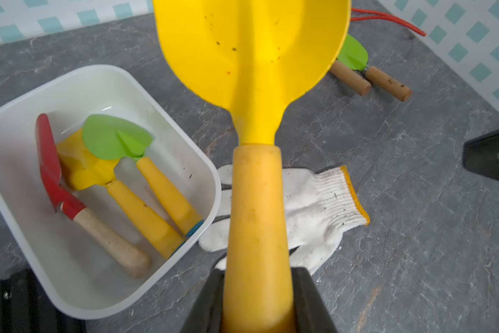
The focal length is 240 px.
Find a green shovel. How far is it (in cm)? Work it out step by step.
Location: (111, 135)
Opposite edges: (89, 115), (194, 208)
Span in the image = √((194 − 89)² + (208 − 115)²) = 140 px
Physical span ≈ 18.2 cm
Depth = focal length × physical span ÷ span in the image = 240 × 18.2 ÷ 140 = 31.2 cm
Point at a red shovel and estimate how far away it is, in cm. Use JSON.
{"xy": [51, 162], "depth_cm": 24.7}
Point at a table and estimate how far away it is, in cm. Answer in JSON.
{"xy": [431, 275], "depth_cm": 29.6}
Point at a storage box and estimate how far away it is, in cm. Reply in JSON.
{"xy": [74, 275], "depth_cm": 22.8}
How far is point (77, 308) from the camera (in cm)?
18.6
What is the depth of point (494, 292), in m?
0.295
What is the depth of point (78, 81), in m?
0.297
